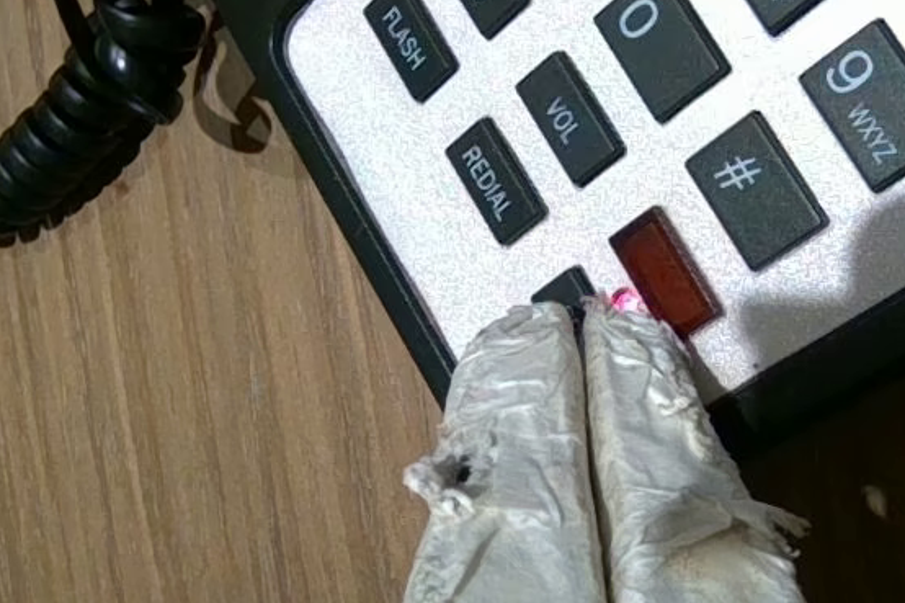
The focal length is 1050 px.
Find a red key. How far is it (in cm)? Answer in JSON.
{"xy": [665, 270], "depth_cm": 12.1}
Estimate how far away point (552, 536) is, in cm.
9.4
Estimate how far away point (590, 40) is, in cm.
12.3
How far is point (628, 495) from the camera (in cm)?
9.7
